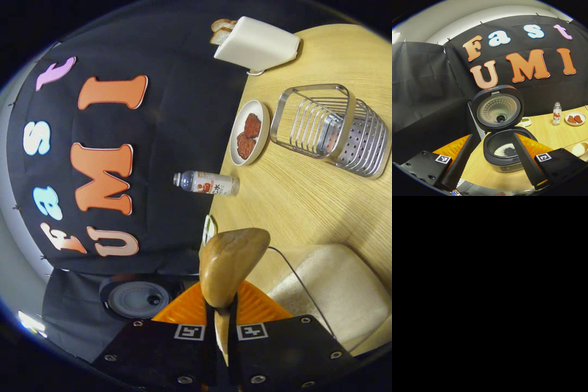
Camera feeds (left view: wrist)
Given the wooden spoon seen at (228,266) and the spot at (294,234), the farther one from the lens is the spot at (294,234).
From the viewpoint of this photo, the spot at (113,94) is 0.504 m away.
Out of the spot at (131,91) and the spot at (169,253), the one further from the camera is the spot at (169,253).
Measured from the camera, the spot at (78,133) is 0.561 m away.
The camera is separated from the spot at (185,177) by 0.464 m.
